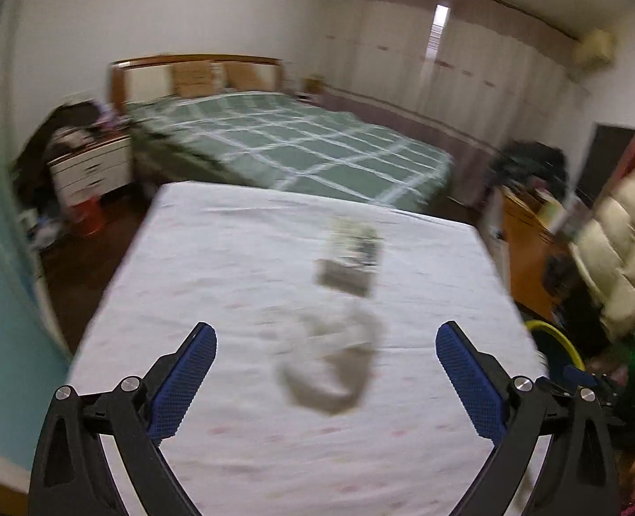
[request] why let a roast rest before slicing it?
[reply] Resting lets the juices redistribute and thicken, so less runs out when you cut it.
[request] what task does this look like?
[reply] It looks like the gripper is moving over the table, possibly to pick up one of the small items on it, but the frame doesn't make the task certain.
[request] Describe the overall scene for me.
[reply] It's a bedroom seen over a table covered with a white cloth, with a two-fingered gripper open at the bottom of the frame. A blurry whitish object and a small pale boxy item sit on the cloth. Behind the table are a bed with a green and white cover, a white nightstand and closed curtains.
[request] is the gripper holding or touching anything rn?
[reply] No, the jaws are open with nothing between the pads.
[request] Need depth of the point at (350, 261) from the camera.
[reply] About 367 mm
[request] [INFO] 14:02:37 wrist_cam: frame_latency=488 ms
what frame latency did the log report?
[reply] 488 ms
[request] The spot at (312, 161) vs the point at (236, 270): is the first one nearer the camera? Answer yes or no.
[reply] No
